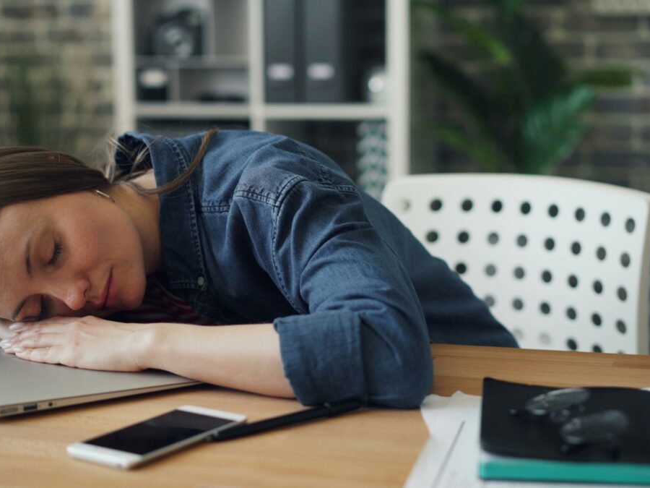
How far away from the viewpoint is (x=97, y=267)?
1.03 m

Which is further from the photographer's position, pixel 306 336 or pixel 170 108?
pixel 170 108

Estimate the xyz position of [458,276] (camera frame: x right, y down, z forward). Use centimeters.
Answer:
(22, 5, 134)

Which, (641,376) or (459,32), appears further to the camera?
(459,32)

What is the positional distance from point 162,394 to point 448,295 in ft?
1.81

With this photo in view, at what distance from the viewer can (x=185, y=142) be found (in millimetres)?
1165

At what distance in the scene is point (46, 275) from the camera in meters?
1.00

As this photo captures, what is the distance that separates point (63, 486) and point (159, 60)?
2.33 meters

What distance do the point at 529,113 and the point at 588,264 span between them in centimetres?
111

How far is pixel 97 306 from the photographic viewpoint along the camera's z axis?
107 centimetres

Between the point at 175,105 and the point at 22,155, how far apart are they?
182 cm

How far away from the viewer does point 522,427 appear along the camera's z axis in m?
0.70

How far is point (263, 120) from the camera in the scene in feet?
8.86

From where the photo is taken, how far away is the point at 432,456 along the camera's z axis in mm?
705

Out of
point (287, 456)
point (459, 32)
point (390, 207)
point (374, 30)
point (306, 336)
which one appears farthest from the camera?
point (374, 30)

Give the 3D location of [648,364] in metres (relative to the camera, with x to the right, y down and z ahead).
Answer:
(0.38, 0.14, 0.97)

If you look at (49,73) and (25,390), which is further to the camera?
(49,73)

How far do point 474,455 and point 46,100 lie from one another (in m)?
2.90

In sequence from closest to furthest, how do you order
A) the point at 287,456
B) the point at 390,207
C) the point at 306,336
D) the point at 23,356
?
the point at 287,456
the point at 306,336
the point at 23,356
the point at 390,207

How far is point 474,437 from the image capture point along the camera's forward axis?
2.44 feet

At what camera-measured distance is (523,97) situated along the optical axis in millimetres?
2520

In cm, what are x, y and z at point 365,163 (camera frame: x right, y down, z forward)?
(13, -27, 273)

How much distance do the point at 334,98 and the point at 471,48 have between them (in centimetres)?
58
